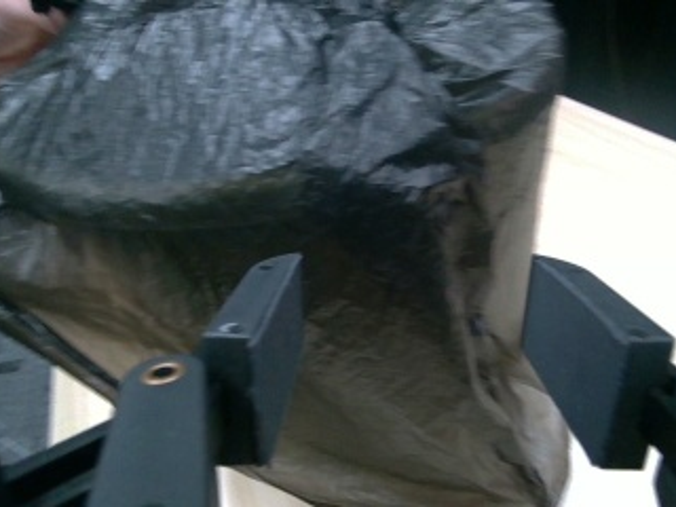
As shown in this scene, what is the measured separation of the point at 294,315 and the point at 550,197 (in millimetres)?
382

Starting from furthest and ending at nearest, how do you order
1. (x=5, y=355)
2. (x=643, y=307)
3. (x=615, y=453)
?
(x=5, y=355), (x=643, y=307), (x=615, y=453)

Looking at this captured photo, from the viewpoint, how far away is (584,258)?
344 millimetres

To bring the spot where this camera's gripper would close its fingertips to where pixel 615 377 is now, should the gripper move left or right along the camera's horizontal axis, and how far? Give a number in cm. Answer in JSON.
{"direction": "right", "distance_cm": 2.6}

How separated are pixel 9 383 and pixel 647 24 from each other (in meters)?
2.065

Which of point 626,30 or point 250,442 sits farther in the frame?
point 626,30

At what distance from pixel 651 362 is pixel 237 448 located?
0.210 feet

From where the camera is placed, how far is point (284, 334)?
84 mm

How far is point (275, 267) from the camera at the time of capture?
0.092 meters

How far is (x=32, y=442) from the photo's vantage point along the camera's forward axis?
1104mm

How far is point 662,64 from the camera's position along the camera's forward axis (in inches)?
52.97

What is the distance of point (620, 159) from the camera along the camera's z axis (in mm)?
439

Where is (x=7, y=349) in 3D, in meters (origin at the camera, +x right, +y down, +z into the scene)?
(-0.921, 0.269, 1.341)

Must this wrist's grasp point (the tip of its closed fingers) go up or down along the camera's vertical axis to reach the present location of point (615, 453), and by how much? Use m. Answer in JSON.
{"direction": "down", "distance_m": 0.025}

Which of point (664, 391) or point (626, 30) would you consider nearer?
point (664, 391)

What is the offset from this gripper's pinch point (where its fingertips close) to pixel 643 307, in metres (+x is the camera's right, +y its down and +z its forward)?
(0.194, 0.031, 0.190)

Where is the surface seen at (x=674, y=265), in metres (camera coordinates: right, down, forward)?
(0.252, 0.009, 0.325)

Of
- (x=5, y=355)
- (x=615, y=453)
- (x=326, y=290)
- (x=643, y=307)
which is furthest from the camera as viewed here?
(x=5, y=355)

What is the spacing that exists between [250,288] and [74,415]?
0.287 metres

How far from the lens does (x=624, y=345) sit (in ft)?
0.216

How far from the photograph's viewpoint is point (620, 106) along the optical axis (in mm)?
1497

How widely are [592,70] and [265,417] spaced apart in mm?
1724

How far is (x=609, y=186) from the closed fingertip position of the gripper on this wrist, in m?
0.385

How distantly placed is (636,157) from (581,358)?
0.459 m

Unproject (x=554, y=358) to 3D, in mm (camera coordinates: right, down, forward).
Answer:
(42, 20, 86)

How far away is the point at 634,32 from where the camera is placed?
134.9cm
